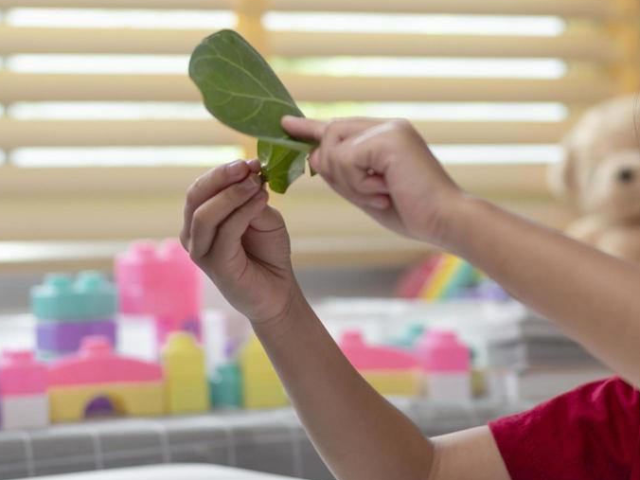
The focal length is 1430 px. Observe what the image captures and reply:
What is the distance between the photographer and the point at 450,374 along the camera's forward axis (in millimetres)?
1478

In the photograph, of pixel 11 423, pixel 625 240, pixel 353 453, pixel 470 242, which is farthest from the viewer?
pixel 625 240

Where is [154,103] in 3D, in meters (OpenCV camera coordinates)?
(-0.22, -0.18, 1.95)

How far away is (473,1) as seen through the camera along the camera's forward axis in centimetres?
210

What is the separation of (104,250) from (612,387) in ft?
3.60

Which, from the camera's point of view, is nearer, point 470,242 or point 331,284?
point 470,242

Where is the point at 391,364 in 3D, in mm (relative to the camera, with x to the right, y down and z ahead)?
(74, 129, 1480)

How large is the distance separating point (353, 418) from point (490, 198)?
124cm

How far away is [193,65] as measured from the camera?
0.71m

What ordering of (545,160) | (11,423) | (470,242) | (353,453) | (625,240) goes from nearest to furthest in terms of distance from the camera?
(470,242), (353,453), (11,423), (625,240), (545,160)

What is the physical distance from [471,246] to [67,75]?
4.35 feet

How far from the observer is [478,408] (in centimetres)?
143

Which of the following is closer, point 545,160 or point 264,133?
point 264,133

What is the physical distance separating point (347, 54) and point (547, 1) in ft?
1.10

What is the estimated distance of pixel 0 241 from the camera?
1.89 metres

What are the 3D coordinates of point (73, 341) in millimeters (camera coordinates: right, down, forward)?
(-254, 104, 1495)

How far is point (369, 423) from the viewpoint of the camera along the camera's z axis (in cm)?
88

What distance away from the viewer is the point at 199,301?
5.29 feet

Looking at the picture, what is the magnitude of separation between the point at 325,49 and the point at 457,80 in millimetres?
211

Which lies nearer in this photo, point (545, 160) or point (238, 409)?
point (238, 409)

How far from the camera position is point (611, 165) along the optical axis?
184 centimetres

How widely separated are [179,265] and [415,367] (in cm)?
29

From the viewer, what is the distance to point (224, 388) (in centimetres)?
149
